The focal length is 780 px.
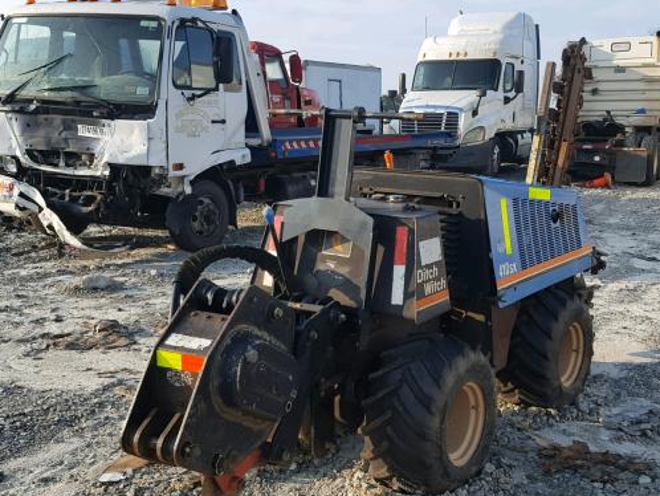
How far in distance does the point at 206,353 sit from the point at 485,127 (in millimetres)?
14396

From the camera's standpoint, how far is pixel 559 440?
4302 mm

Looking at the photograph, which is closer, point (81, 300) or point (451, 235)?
point (451, 235)

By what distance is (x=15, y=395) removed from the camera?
16.1ft

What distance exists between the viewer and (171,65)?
8.46 m

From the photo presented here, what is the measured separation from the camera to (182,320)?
10.6 ft

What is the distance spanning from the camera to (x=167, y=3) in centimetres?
915

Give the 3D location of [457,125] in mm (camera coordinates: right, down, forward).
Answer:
(2608, -2498, 15963)

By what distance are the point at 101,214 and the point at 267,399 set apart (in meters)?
6.16

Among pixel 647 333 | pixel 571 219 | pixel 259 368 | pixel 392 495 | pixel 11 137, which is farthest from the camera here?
pixel 11 137

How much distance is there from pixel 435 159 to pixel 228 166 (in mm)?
6178

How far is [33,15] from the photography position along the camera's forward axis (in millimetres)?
8907

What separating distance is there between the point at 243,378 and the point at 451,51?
15.5 metres

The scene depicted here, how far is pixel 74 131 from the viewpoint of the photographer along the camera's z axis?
8.48m

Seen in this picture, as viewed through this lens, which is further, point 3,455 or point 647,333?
point 647,333

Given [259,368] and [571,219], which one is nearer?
[259,368]

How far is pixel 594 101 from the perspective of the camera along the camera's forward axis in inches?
685

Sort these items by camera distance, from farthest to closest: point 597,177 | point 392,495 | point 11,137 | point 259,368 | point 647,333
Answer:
point 597,177
point 11,137
point 647,333
point 392,495
point 259,368

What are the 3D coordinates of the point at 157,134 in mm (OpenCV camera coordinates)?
(-1810, -1186, 8338)

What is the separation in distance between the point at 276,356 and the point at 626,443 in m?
2.33

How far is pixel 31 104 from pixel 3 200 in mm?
1201

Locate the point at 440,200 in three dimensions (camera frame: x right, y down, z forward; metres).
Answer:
(0.59, -0.25, 4.15)

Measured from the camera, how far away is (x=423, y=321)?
3568 millimetres
